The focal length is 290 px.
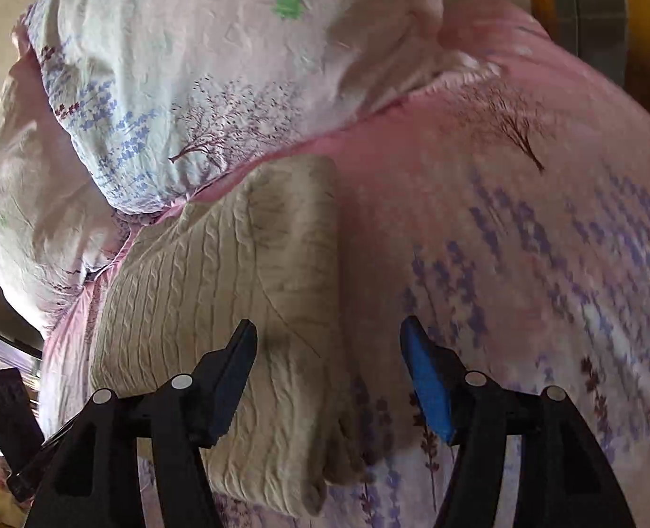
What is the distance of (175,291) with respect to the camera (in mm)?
177

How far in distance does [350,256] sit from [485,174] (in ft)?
0.358

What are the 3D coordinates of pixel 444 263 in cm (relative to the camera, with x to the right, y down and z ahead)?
(6.9, 0.0, 15.9)

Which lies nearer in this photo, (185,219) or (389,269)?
(389,269)

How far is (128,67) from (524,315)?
34.5 cm

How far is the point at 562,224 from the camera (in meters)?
0.131

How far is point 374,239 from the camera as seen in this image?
188 millimetres

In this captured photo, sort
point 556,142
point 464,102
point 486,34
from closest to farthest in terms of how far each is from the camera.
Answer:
point 556,142, point 464,102, point 486,34

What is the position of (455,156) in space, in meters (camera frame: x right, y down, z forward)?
(0.095, -0.077, 0.186)

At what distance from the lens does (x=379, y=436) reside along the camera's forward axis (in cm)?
13.2

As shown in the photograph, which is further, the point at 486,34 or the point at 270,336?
the point at 486,34

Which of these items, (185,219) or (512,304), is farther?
(185,219)

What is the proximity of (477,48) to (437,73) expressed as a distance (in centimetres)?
8.1

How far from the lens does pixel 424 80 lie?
0.223 meters

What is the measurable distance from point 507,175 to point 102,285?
20.91 inches

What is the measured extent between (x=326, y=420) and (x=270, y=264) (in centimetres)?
8.3

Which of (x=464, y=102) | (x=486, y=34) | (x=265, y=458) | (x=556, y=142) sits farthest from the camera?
(x=486, y=34)

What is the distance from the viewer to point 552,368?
0.105 meters

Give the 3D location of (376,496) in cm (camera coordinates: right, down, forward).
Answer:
(2.6, 12.4, 11.6)

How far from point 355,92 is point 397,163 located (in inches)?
2.82

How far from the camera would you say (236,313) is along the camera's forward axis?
0.149m

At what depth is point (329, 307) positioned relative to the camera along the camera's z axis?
131 mm

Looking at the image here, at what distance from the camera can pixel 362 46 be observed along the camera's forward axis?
183 millimetres
